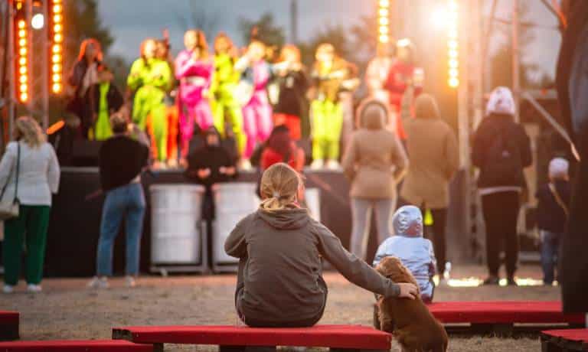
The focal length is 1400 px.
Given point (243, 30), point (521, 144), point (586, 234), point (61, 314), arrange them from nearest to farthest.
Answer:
point (586, 234) → point (61, 314) → point (521, 144) → point (243, 30)

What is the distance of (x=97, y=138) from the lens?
63.0 feet

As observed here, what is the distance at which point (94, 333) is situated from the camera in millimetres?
9992

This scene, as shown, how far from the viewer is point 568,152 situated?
21016 mm

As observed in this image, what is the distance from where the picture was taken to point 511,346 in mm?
9312

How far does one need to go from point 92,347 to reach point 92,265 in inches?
429

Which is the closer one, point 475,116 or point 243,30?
point 475,116

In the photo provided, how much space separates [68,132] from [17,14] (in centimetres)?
184

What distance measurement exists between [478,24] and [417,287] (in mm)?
12481

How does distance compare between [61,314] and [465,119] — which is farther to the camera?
[465,119]

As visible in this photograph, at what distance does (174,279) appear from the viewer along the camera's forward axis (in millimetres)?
17312

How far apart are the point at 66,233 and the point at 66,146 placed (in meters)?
1.43

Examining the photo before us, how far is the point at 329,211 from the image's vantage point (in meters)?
19.1

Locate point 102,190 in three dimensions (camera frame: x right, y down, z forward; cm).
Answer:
(-223, 16, 1628)

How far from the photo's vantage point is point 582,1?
254 inches

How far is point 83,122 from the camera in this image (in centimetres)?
1934

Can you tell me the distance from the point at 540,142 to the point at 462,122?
466 centimetres

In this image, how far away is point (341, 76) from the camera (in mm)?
21172

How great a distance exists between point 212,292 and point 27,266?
2118 mm

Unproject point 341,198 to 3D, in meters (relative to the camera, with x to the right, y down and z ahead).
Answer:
(0.65, 0.31, 19.17)

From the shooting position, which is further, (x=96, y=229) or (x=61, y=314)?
(x=96, y=229)

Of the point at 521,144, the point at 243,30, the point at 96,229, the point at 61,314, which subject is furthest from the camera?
the point at 243,30

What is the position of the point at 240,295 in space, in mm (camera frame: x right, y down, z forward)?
(-300, 676, 7891)
